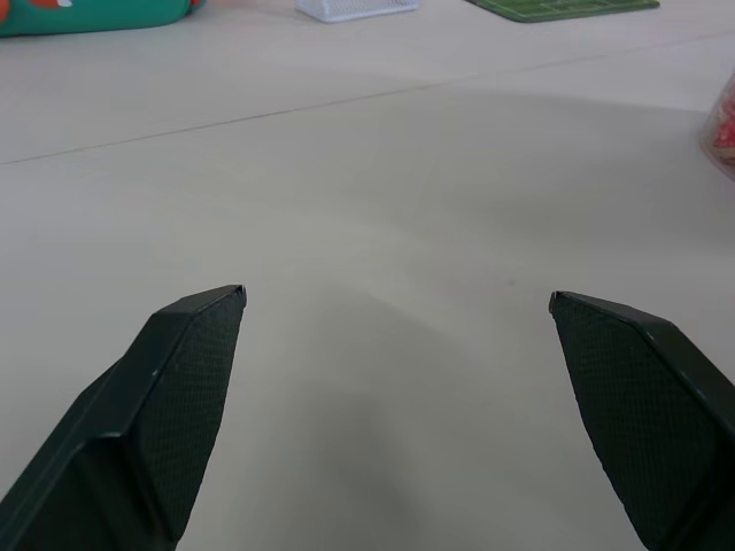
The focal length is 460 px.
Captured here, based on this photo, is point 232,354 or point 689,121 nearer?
point 232,354

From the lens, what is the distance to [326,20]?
42.1 cm

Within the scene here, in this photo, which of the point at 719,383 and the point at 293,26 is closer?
the point at 719,383

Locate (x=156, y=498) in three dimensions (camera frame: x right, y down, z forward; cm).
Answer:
(-2.8, 3.0, 6.1)

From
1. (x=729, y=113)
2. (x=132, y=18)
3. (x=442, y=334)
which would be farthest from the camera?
(x=132, y=18)

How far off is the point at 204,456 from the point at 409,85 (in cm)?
29.3

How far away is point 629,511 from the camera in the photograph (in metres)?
0.071

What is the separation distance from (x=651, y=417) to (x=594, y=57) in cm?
38.5

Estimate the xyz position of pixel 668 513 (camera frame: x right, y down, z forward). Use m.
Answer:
(0.043, 0.034, 0.063)

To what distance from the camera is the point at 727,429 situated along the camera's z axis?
0.056 m

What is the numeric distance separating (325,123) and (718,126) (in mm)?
225

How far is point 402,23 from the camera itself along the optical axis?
42.4 cm

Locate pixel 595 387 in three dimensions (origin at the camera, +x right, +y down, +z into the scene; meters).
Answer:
(0.042, 0.020, 0.083)

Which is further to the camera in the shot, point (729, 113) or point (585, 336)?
point (729, 113)

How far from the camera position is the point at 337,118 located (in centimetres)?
27.2

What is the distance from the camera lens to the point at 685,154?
0.845 ft

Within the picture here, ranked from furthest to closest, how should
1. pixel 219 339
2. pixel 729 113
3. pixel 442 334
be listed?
pixel 729 113, pixel 442 334, pixel 219 339

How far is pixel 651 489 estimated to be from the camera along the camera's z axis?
0.218ft

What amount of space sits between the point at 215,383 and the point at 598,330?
70 millimetres

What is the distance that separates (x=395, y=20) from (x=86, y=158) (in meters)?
0.321

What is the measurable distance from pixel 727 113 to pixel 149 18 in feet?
1.407

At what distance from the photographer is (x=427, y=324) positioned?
149mm

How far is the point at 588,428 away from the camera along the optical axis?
0.084m
